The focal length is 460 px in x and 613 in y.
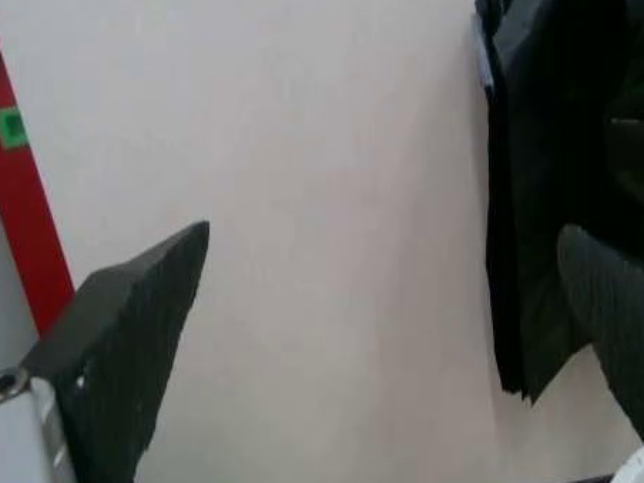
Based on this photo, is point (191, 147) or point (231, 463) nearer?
point (191, 147)

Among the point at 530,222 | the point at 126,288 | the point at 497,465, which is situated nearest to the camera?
the point at 126,288

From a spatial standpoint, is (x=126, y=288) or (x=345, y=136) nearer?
(x=126, y=288)

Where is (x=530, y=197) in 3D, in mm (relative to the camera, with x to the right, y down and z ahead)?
(193, -30, 415)

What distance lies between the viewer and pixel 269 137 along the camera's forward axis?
487 millimetres

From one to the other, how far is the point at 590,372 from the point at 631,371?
0.539m

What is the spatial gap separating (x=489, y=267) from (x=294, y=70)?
0.249m

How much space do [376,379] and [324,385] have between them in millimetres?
64

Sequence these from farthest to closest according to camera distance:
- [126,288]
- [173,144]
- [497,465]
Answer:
[497,465], [173,144], [126,288]

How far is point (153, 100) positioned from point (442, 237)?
0.325 meters

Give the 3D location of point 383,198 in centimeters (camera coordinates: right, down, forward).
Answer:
(6.9, -3.5, 49.9)

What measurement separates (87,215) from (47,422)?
496 millimetres

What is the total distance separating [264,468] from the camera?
59.1cm

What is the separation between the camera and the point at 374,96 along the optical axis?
18.59 inches

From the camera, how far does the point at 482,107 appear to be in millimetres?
471

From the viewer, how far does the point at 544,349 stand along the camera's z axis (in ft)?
1.539

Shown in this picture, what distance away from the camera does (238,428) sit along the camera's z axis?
57.8 cm

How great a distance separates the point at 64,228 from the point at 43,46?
0.143 meters

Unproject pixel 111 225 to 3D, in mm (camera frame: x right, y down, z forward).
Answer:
(-228, -13, 517)

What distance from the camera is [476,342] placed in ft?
1.769

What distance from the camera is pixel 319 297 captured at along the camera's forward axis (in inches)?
20.90

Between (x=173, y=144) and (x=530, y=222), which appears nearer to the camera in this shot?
(x=530, y=222)

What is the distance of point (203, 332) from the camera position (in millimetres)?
547
